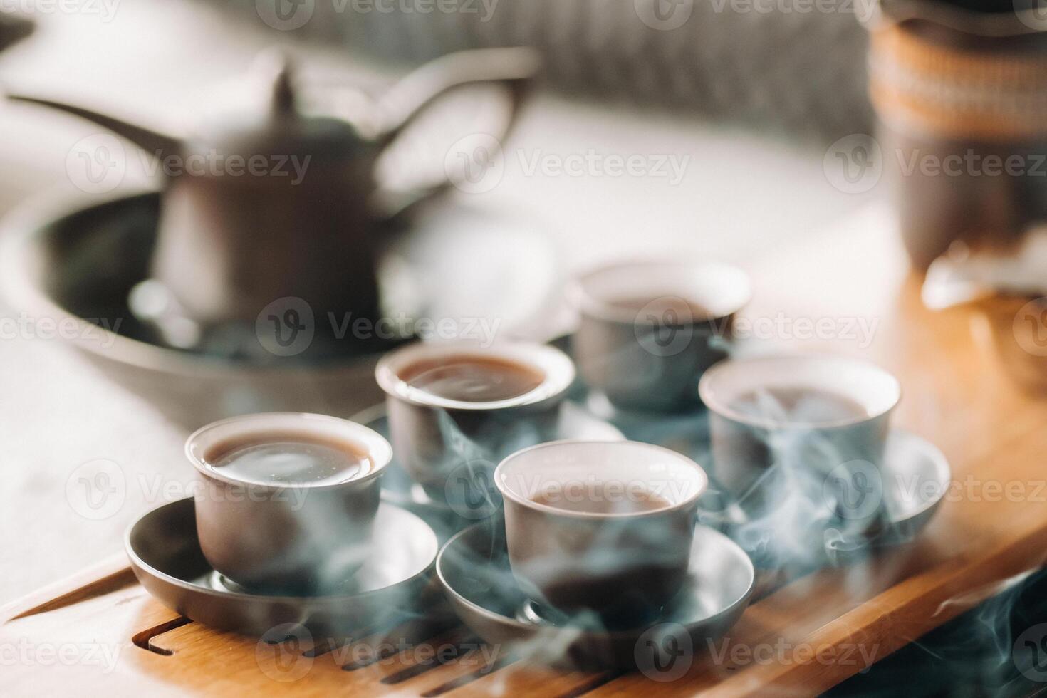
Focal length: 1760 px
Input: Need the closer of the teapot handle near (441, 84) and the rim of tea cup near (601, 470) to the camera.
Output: the rim of tea cup
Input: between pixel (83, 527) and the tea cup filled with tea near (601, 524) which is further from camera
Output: pixel (83, 527)
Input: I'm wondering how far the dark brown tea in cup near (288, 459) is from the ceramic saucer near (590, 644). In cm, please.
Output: around 11.1 centimeters
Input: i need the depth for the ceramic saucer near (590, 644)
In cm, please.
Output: around 50.4 centimeters
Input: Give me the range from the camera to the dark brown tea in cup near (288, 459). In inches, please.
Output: around 21.4 inches
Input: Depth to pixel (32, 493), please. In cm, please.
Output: around 61.0 centimeters
